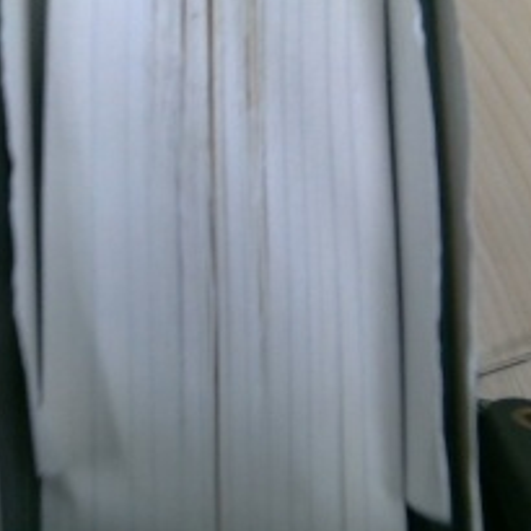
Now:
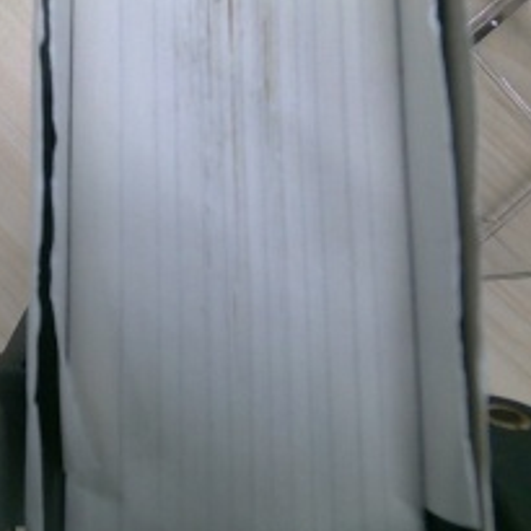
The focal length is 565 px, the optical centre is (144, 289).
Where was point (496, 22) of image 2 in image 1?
out of view
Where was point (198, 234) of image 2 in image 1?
moved
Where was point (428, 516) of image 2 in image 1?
on the gripper
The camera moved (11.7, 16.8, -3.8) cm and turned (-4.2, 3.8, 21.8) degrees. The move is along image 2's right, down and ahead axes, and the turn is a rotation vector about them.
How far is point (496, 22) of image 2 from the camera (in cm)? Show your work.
Same point in image 1: out of view, so can't triangulate
Depth by eye ~ 29.1 cm
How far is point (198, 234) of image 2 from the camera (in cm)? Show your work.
Same point in image 1: it moved, so can't triangulate
Depth by eye ~ 6.8 cm
